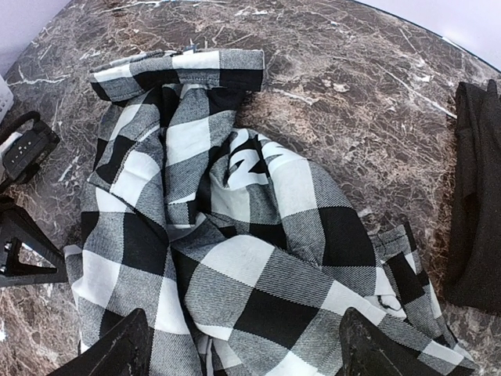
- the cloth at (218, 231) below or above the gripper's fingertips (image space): above
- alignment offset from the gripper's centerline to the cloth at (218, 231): 2.0cm to the left / 2.7cm down
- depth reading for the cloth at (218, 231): 19.8cm
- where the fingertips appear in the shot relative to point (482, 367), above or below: above
